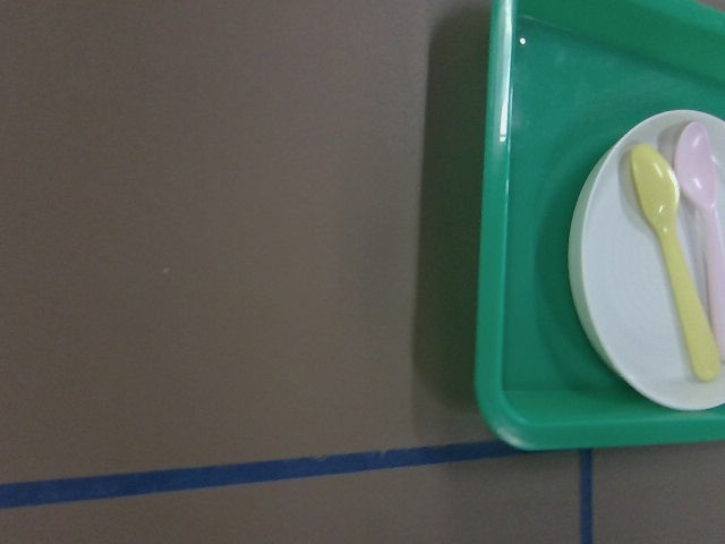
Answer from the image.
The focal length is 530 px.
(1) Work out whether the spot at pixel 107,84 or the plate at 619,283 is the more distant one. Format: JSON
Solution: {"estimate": "plate at 619,283"}
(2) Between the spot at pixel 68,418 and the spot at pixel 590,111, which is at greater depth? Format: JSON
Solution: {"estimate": "spot at pixel 590,111"}
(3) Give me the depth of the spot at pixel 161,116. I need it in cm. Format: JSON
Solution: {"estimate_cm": 23.4}
